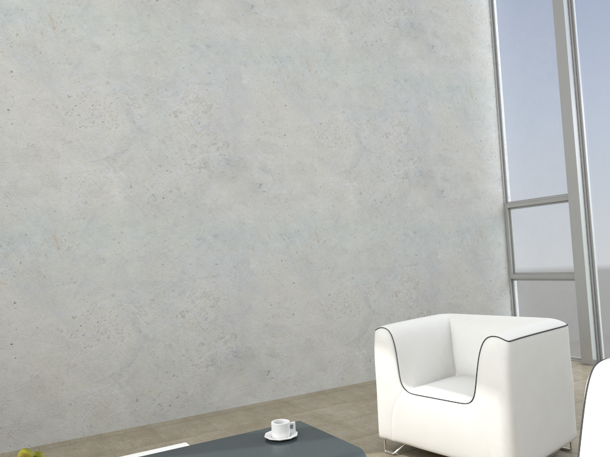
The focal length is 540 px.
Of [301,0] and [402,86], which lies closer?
[301,0]

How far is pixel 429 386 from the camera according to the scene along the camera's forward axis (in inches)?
114

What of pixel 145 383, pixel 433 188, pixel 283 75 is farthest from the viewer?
pixel 433 188

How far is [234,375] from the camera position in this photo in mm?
4142

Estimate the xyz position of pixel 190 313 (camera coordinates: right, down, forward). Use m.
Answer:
(-0.85, 0.63, 4.01)

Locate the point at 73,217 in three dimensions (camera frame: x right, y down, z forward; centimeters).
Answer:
(-156, -7, 364)

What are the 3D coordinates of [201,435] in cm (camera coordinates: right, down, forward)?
(-67, 134, 348)

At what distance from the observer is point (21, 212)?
11.4 ft

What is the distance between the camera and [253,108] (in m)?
4.41

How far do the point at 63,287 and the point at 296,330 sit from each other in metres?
1.83

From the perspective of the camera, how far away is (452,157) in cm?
556

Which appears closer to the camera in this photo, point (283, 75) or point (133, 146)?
point (133, 146)

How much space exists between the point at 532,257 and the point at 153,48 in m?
4.22

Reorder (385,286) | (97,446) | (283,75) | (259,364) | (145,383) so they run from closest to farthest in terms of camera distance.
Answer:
(97,446), (145,383), (259,364), (283,75), (385,286)

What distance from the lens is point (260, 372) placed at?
14.0 ft

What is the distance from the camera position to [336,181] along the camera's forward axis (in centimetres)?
479

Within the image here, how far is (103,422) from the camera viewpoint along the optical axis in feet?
11.9

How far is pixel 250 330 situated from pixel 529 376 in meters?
2.25

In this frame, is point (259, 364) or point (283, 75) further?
point (283, 75)

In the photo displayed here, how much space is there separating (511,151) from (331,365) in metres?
3.12

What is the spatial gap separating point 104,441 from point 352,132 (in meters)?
3.17

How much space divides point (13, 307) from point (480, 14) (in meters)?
5.40

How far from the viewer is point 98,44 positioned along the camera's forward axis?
3812mm
